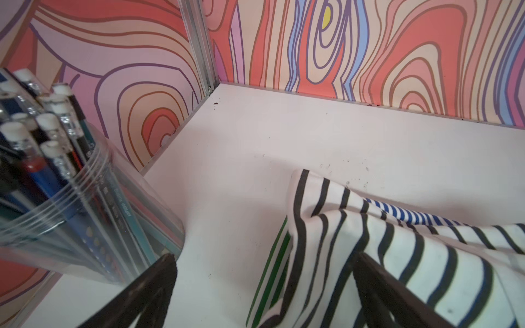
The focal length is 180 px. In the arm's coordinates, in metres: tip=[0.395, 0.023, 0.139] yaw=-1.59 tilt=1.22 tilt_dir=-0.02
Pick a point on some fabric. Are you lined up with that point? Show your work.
Fabric: at (397, 250)
Where the gripper would land, going straight down: (263, 299)
Error right in the picture ≈ 0.085 m
Error up in the picture ≈ 0.013 m
Picture right, in the arm's axes = (cos(yaw), sin(yaw)) = (cos(-1.59), sin(-1.59)) = (-0.019, -1.000)
Picture up, in the arm's axes = (-sin(yaw), cos(yaw)) = (1.000, -0.019)
Move = error right * picture right + error up * picture up = 0.085 * (-0.019, -1.000) + 0.013 * (1.000, -0.019) = (0.011, -0.085) m
Target = tip + move = (0.395, 0.023) + (0.011, -0.085) = (0.406, -0.062) m
Distance to move = sqrt(0.011^2 + (-0.085)^2) = 0.086 m
Lined up (within 0.02 m)? 0.086 >= 0.02, so no
